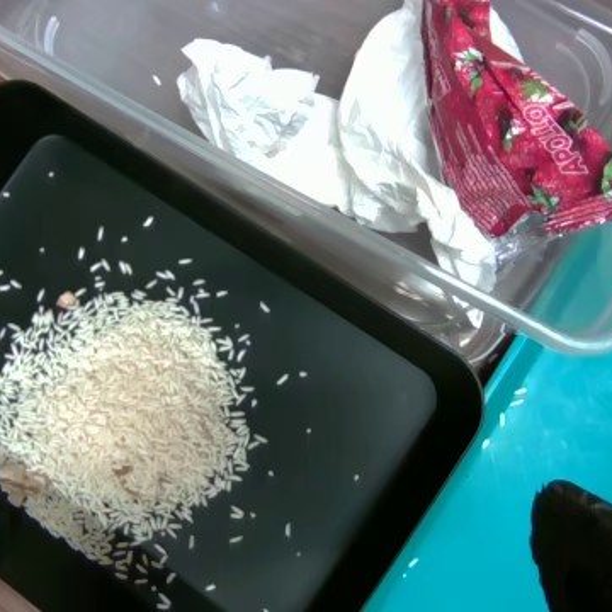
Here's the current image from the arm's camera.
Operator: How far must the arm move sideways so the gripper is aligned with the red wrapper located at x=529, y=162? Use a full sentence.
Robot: The left/right gap between the gripper fingers and the red wrapper located at x=529, y=162 measures 98 mm to the right.
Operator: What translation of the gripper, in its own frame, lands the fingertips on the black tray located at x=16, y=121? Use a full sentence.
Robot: Shift 129 mm to the left, 34 mm up and 217 mm forward.
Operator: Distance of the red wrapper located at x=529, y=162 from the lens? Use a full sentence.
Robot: The distance from the camera to the red wrapper located at x=529, y=162 is 209 mm.
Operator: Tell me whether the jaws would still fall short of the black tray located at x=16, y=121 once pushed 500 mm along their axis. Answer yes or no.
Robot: No.
